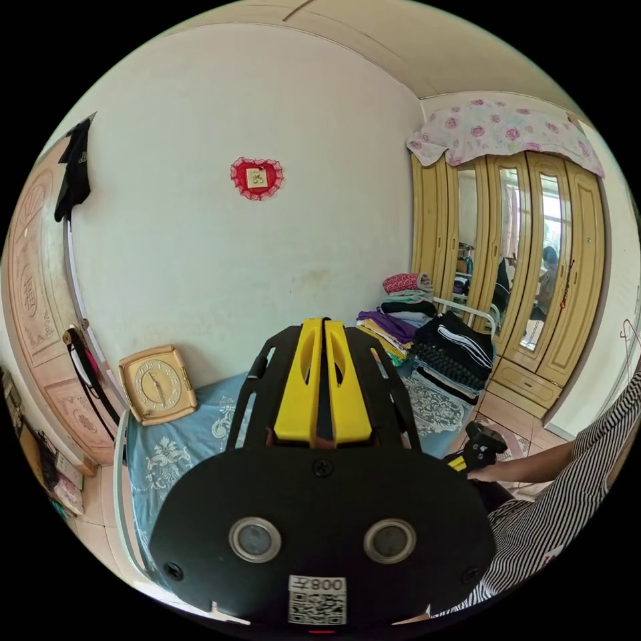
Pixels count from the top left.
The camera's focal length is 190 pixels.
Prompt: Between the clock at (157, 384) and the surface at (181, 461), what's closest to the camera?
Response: The surface at (181, 461).

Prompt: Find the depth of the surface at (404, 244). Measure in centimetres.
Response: 154.2 cm.

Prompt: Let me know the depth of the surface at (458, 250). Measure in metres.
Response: 1.244 m.

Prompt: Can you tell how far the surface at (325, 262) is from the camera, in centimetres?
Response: 112.6 cm.

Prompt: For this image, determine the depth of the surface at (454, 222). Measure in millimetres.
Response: 1171 mm.

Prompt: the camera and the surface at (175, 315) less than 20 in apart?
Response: No.

